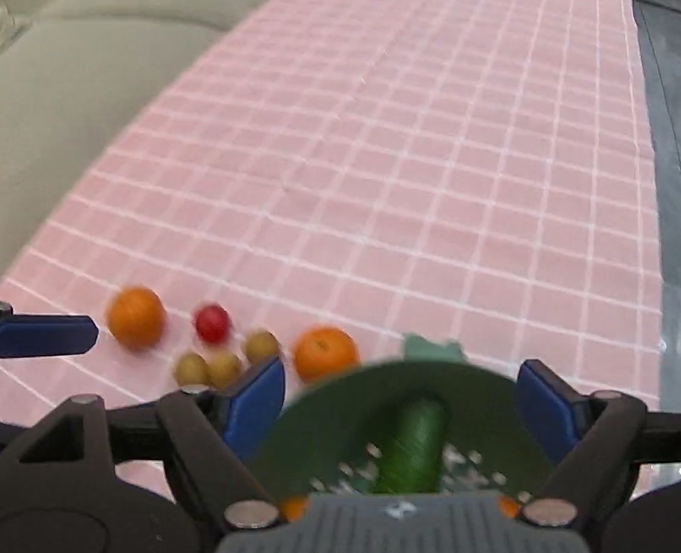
greater camera distance (the green colander bowl @ (341,400), the spot at (423,178)) - the spot at (423,178)
the beige sofa @ (37,60) distance from viewpoint - 70 centimetres
shallower of the spot at (250,206) and the spot at (426,288) - the spot at (426,288)
the spot at (267,43) depth estimate - 62 centimetres
dist the beige sofa @ (37,60) to the spot at (337,95) - 57 centimetres
